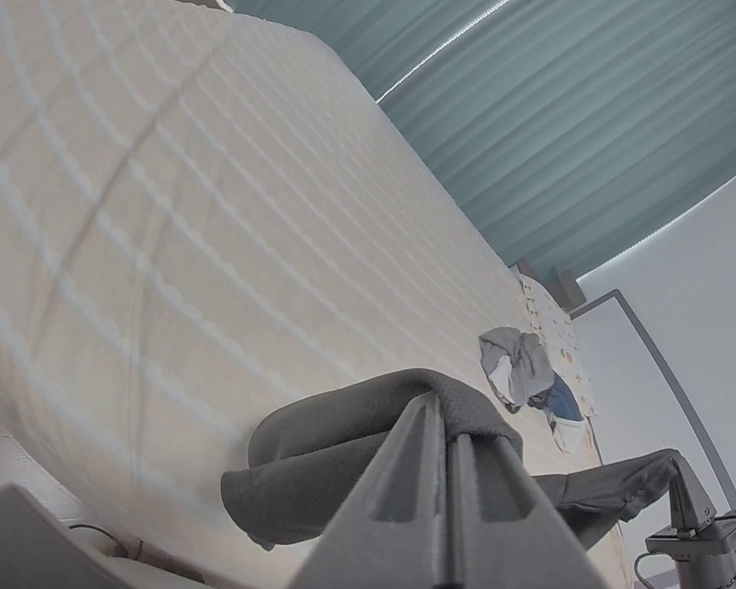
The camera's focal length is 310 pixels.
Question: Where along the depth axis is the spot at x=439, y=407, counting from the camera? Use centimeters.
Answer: 8.7

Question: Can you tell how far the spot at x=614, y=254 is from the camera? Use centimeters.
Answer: 162.0

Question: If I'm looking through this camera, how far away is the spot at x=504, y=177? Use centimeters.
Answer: 155.3

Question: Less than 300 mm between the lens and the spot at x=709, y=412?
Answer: no

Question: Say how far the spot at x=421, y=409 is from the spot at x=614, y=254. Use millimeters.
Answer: 2213

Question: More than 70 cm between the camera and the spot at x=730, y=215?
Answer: yes

